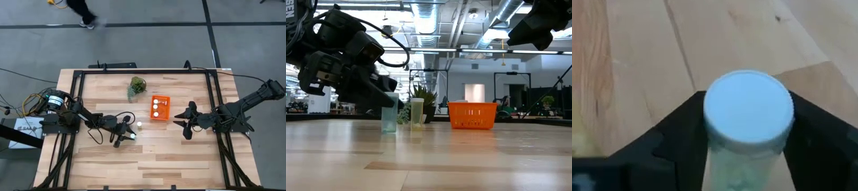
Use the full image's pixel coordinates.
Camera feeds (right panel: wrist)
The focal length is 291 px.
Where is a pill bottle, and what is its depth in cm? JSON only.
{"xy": [748, 124], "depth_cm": 8.3}
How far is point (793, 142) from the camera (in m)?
0.09
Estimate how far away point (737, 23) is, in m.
0.21
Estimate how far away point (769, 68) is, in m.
0.18
